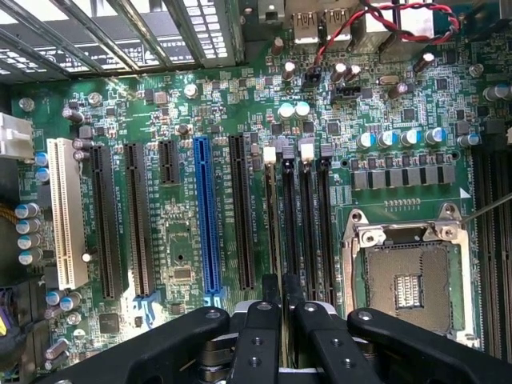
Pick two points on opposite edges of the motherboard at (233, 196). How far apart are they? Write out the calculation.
Real size ≈ 27.1 cm
Endpoints: (25, 205), (474, 187)
Apparent size = √((474 - 25)² + (205 - 187)²) = 449 px
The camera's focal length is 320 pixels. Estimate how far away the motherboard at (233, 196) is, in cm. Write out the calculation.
Distance from the camera = focal length × real size / apparent size = 320 × 27.1 / 449 = 19.3 cm
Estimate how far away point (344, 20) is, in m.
0.173
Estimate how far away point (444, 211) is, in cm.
18.9
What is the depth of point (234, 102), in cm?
19.0
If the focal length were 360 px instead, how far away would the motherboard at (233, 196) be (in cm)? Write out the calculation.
Distance from the camera = focal length × real size / apparent size = 360 × 27.1 / 449 = 21.7 cm
